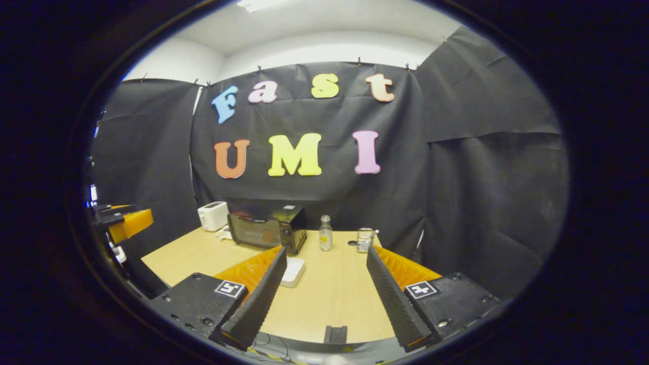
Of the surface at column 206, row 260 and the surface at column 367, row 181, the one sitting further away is the surface at column 367, row 181.
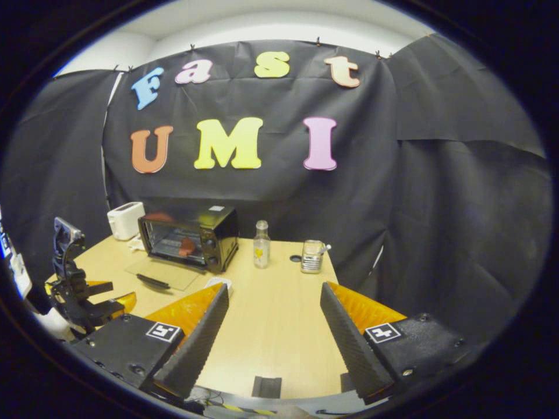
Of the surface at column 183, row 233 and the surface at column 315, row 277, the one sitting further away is the surface at column 183, row 233.
